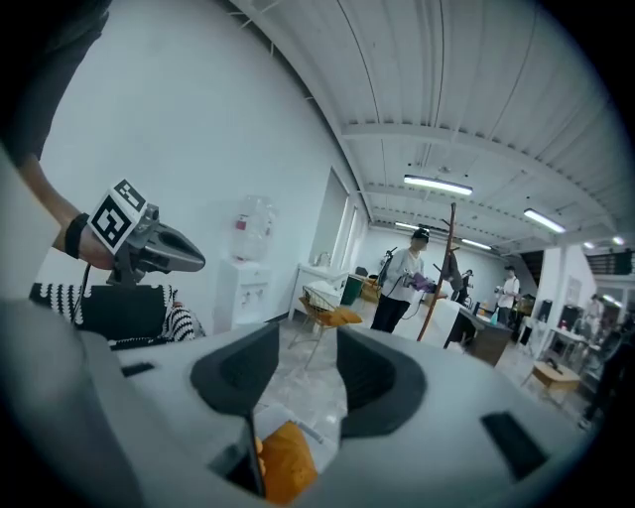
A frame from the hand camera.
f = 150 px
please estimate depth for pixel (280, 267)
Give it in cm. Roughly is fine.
Around 163 cm.

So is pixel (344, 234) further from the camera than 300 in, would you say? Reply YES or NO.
NO.

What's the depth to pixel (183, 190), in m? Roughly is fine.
Close to 0.64 m.

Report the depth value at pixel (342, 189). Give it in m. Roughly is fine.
Pixel (342, 189) sits about 3.13 m away.

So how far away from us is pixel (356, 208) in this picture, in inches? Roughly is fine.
Pixel (356, 208) sits about 166 in away.

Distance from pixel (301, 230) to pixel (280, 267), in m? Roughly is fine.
Around 0.50 m, point to point.

